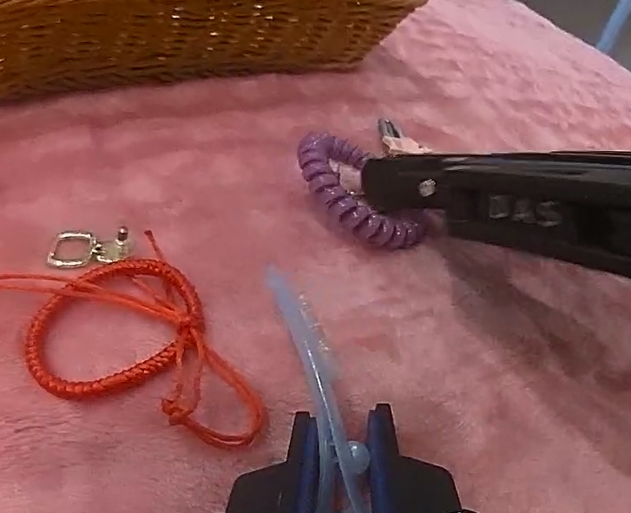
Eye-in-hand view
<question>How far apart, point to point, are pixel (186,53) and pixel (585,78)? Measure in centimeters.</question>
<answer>44.9cm</answer>
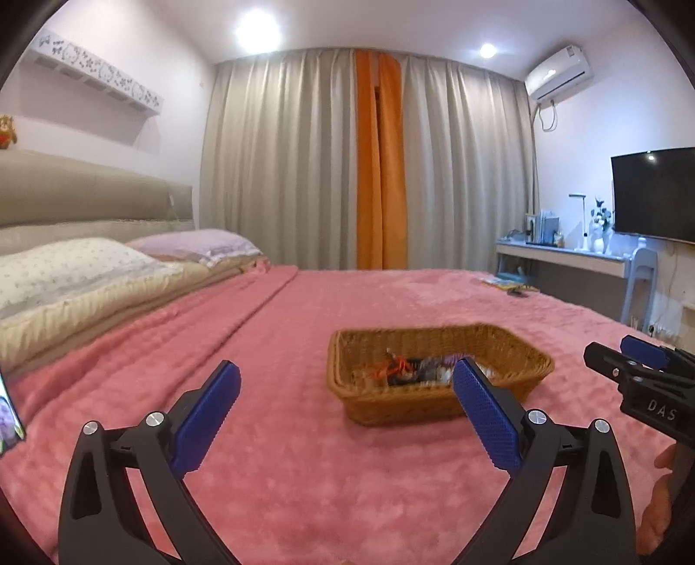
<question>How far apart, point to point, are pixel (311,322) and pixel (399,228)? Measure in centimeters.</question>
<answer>166.6cm</answer>
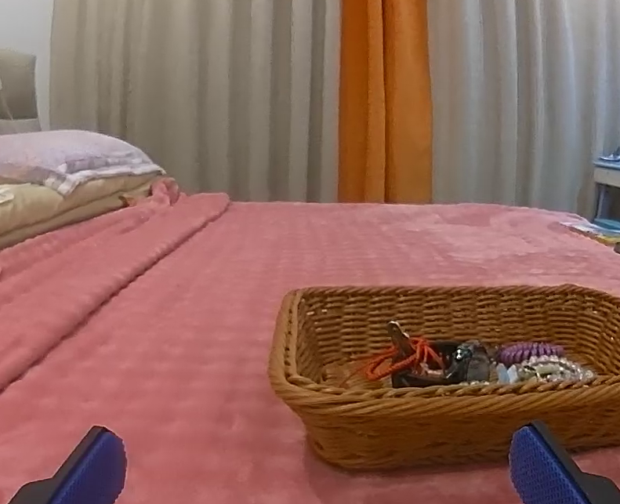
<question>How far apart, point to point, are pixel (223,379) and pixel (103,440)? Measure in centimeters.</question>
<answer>27.3cm</answer>
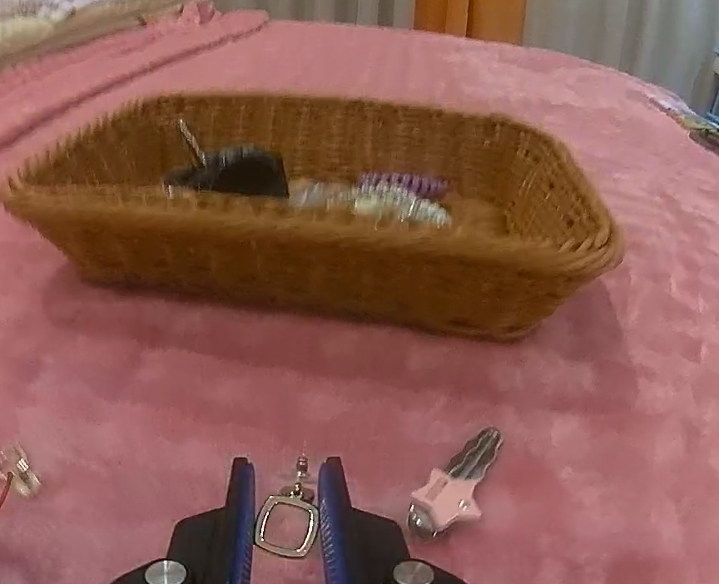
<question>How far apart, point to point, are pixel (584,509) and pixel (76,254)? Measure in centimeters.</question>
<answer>24.7cm</answer>
